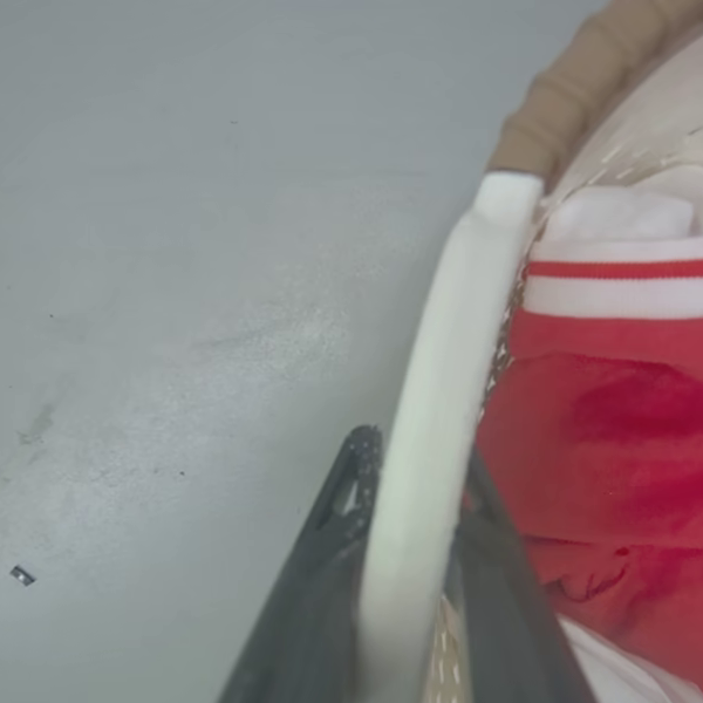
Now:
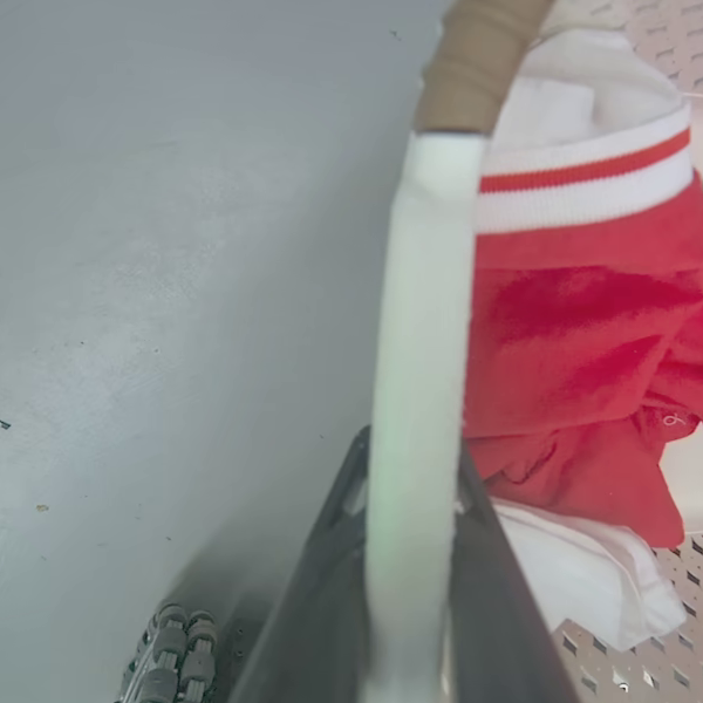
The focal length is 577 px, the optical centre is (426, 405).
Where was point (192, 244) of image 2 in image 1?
[395, 327]
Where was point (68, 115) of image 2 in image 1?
[233, 93]
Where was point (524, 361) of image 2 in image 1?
moved
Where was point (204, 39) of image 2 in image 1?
out of view
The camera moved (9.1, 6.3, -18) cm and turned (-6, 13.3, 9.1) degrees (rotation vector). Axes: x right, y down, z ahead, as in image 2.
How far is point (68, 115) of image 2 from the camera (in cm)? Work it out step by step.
In image 1: (233, 93)
Lens distortion: too large to triangulate
Estimated depth ≈ 35.7 cm
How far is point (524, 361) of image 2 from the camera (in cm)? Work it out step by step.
In image 1: it moved, so can't triangulate
Estimated depth ≈ 18.7 cm
